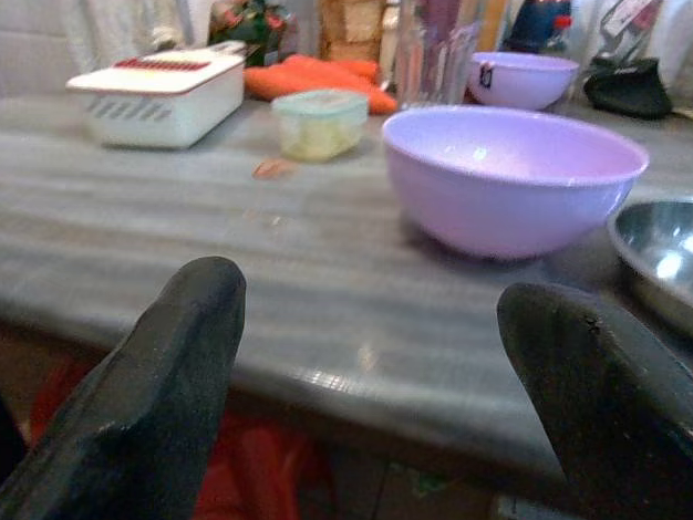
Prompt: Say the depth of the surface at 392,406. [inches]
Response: 6.7 inches

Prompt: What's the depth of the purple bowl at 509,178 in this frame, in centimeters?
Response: 19.2 centimeters

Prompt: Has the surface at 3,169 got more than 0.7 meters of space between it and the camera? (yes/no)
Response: no

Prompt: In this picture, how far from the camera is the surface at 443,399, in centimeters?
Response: 16.8 centimeters

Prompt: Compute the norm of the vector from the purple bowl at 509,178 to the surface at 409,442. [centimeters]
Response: 11.7 centimeters

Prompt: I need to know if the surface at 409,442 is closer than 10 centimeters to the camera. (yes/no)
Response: no

